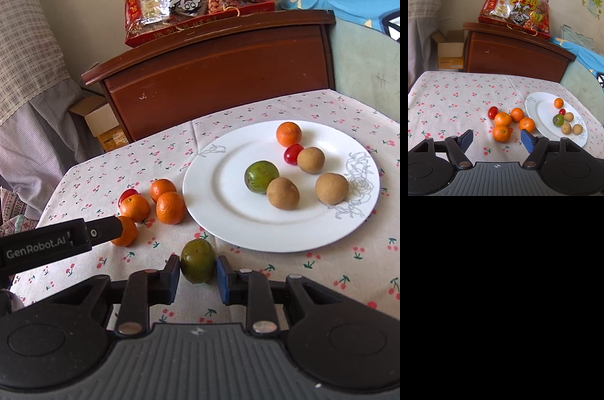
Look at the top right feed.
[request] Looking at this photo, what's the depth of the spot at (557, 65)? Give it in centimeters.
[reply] 45.6
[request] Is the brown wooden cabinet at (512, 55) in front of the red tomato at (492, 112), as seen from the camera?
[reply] nope
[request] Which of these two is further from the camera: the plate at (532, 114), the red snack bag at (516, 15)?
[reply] red snack bag
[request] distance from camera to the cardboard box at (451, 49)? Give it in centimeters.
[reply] 42.4
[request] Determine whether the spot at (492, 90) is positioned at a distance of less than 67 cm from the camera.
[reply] yep
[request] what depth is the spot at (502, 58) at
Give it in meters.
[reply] 0.387
